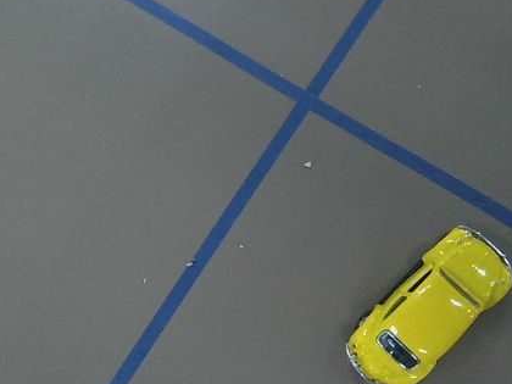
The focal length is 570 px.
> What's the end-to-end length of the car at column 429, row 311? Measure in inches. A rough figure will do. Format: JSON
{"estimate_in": 4}
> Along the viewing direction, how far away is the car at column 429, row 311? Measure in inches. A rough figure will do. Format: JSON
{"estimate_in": 12}
